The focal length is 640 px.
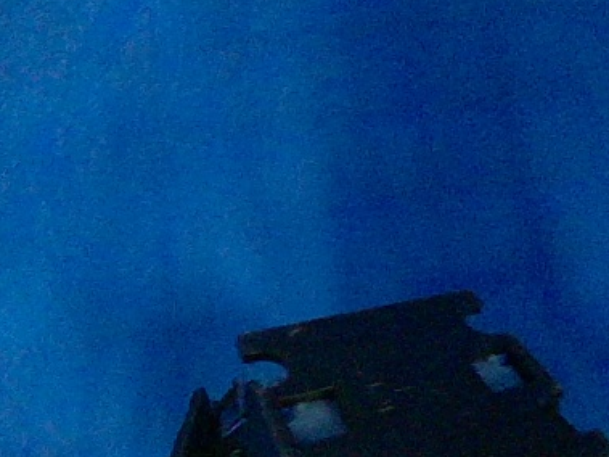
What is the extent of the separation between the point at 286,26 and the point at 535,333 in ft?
0.347

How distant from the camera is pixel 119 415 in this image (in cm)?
14.2

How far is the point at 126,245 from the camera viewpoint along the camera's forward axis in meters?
0.157

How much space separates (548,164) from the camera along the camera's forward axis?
0.171 meters

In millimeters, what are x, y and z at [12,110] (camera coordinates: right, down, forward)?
(-75, -30, 169)

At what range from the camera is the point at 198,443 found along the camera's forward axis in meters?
0.079

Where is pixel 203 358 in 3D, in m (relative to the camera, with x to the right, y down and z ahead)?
(-0.023, 0.030, 0.147)

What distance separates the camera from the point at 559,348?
15.3cm

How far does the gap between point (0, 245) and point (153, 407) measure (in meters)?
0.055

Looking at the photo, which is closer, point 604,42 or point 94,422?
point 94,422

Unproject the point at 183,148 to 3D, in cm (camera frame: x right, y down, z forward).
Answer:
(-3.1, -2.0, 16.7)

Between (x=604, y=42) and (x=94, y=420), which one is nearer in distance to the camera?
(x=94, y=420)

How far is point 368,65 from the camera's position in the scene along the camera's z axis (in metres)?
0.178

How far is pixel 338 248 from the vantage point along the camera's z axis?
15.9 centimetres

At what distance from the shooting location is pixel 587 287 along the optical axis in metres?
0.159

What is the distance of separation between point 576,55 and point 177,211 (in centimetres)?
12.1

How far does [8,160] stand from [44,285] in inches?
1.38

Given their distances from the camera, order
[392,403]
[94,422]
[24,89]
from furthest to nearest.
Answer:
[24,89] > [94,422] > [392,403]

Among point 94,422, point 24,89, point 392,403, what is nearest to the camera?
point 392,403

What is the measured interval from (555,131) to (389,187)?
5.0 centimetres

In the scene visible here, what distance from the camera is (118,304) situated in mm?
151

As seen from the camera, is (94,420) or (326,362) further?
(94,420)

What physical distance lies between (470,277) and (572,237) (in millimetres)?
30
